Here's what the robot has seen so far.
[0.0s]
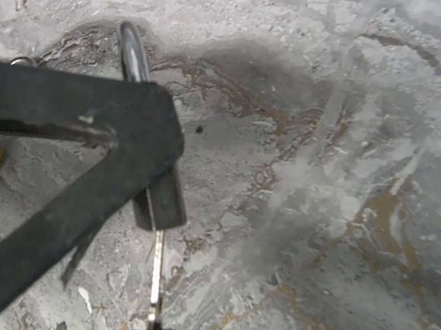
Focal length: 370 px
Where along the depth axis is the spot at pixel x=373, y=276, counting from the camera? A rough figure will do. 158 millimetres
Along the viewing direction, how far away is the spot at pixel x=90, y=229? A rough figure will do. 71 millimetres
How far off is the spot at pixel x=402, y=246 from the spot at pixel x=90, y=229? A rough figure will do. 130 millimetres
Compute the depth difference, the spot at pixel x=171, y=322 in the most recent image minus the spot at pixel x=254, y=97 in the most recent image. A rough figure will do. -34 millimetres
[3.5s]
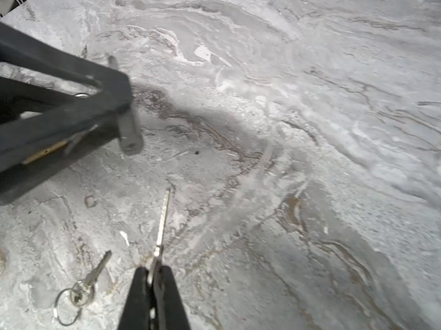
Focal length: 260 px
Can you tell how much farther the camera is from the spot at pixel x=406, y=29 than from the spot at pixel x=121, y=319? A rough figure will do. 289 millimetres
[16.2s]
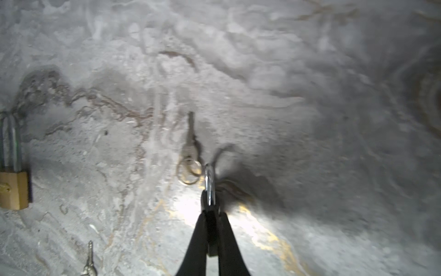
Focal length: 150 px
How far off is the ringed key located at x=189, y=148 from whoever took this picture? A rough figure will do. 129 millimetres
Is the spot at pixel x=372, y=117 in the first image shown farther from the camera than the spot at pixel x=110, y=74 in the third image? yes
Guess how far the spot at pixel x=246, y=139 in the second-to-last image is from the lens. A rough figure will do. 273 millimetres
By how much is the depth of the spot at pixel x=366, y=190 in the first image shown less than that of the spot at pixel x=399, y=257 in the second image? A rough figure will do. 54 millimetres
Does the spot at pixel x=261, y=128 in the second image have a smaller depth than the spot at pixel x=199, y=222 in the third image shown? no
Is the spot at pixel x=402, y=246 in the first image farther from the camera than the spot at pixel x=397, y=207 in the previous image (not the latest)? no
